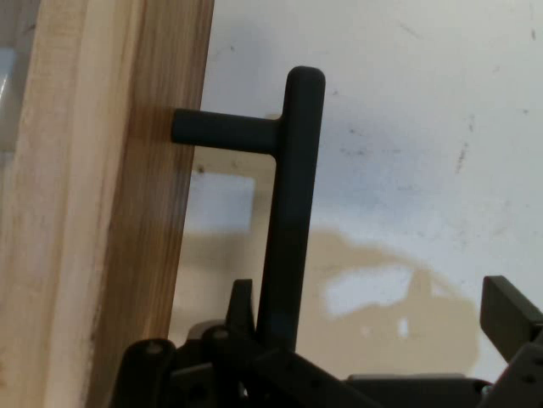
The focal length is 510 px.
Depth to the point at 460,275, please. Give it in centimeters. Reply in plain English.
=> The point at 460,275 appears at a camera distance of 25.3 centimeters.
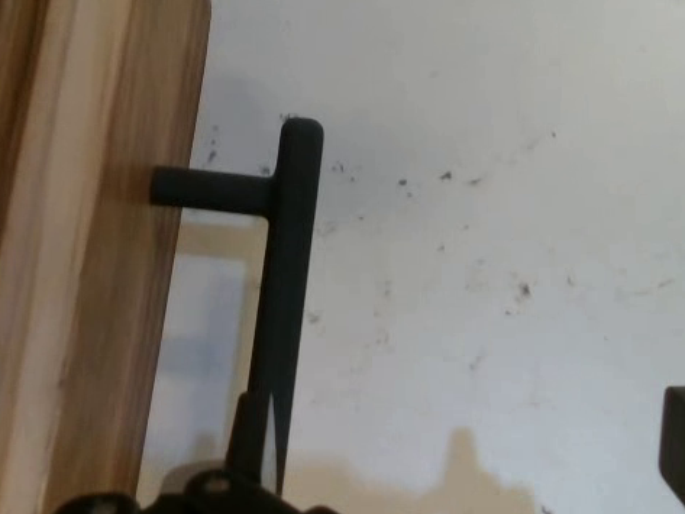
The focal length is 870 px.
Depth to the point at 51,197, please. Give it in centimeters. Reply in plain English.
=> The point at 51,197 appears at a camera distance of 22.9 centimeters.
